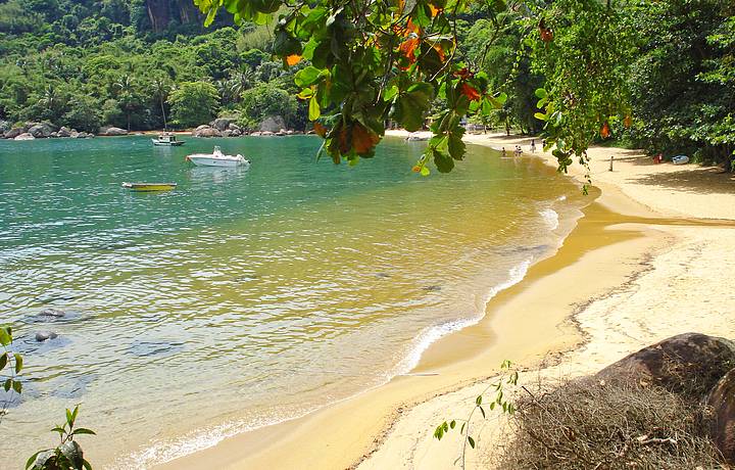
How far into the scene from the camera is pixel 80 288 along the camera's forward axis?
1471 centimetres

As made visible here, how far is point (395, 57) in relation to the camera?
108 inches

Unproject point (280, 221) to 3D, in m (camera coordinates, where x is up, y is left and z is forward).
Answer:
(0.58, 3.66, 23.50)

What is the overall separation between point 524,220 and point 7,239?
65.3 ft

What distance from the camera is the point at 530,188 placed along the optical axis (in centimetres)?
2978

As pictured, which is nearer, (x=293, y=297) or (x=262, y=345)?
(x=262, y=345)

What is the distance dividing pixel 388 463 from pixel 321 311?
20.5 feet

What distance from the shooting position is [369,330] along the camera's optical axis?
11.1 metres

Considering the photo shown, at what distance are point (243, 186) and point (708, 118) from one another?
25.1 meters

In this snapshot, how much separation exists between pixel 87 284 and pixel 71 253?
15.0ft

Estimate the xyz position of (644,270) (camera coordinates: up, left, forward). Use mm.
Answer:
(-866, -6813, 13789)

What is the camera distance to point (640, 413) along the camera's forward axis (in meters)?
4.12

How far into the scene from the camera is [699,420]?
4082 millimetres

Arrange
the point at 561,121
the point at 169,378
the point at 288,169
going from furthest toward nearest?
the point at 288,169, the point at 169,378, the point at 561,121

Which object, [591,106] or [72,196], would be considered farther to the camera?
[72,196]

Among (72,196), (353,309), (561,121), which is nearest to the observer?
(561,121)

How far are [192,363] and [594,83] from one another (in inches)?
313

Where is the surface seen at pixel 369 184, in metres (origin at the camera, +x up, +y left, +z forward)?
(3.05, -0.09, 33.88)

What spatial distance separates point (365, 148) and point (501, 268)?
45.1 ft

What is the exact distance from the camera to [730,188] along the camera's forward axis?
23234 mm

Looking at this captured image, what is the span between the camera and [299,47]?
2389 mm

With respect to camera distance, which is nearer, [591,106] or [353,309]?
[591,106]

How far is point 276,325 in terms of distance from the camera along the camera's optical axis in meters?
11.6
